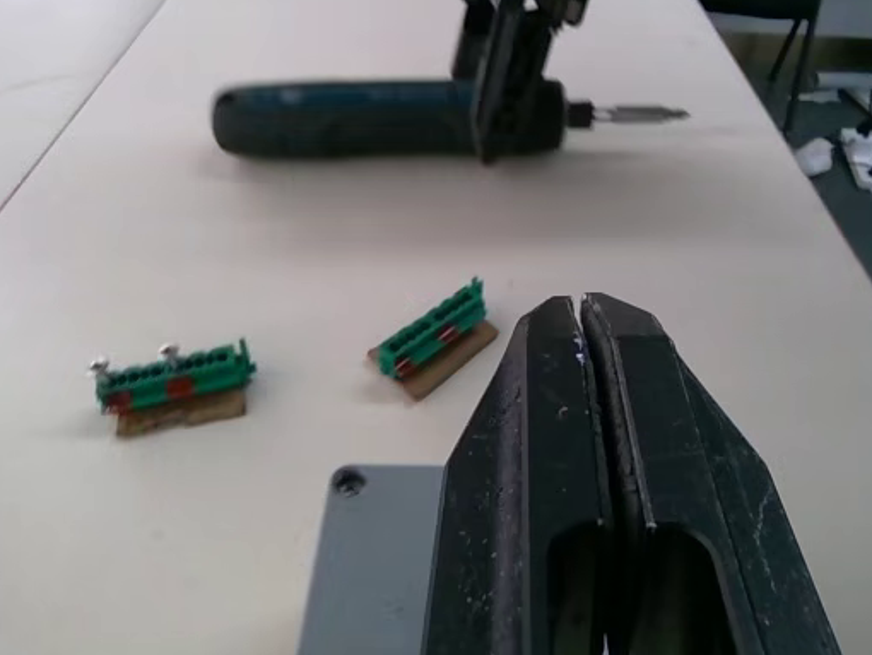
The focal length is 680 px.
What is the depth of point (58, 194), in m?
0.318
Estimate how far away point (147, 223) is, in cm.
30.5
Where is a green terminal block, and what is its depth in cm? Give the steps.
Pixel: (407, 349)
Opposite edges: (380, 369), (482, 298)
Apparent size = sqrt((482 - 380)**2 + (369 - 298)**2) = 124 px
Actual size ~ 4.6 cm
Depth = focal length * actual size / apparent size = 680 * 4.6 / 124 = 25.2 cm
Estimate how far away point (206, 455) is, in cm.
22.1
